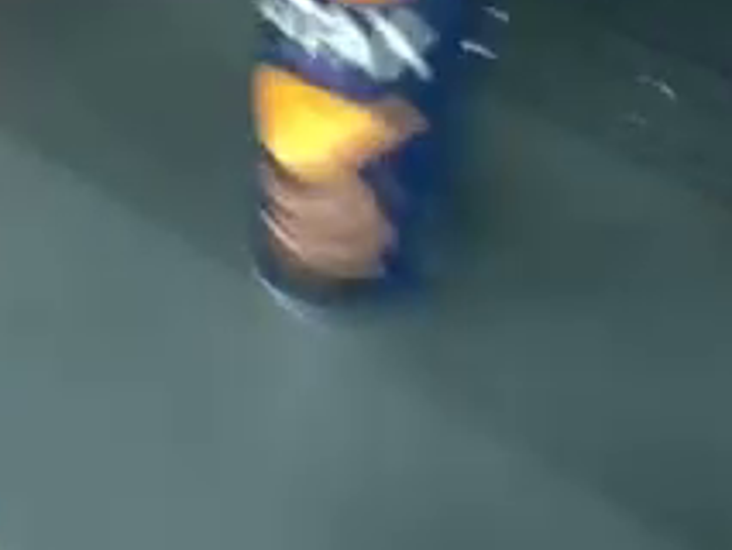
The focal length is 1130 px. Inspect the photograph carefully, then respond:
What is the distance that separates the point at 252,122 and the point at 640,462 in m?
0.204

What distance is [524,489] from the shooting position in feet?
1.182

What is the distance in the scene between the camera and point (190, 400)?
36.7cm

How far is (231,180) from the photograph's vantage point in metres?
0.440

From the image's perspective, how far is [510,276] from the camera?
42.1cm

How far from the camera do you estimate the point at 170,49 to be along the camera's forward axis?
492mm

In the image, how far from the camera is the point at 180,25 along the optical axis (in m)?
0.504

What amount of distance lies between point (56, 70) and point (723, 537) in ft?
1.035

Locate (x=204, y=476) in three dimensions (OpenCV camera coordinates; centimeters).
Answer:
(-5.0, 6.3, 34.7)

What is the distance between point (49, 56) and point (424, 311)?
20.3 centimetres

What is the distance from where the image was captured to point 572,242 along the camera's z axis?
17.21 inches

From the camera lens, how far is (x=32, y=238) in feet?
1.333

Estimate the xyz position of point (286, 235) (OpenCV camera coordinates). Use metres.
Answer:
(-0.026, -0.012, 0.370)

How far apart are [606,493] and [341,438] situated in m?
0.085

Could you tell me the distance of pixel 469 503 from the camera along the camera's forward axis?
0.354 metres

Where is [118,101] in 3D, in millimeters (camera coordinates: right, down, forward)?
(-102, -71, 465)

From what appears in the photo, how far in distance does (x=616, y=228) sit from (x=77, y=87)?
0.225 m
